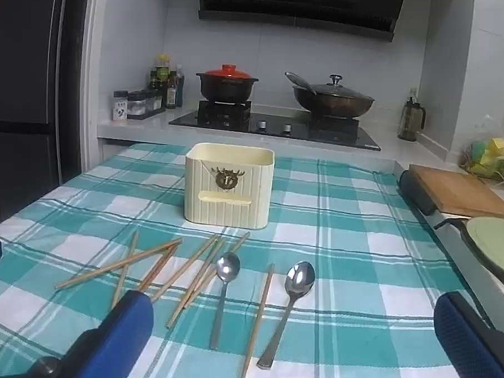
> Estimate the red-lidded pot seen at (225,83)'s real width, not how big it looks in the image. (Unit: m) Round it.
Roughly 0.20 metres
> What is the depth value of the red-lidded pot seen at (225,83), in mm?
Roughly 1223 millimetres
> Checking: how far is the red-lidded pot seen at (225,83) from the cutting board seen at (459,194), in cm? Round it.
Roughly 91 centimetres
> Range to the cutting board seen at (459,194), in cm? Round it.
Roughly 73 centimetres
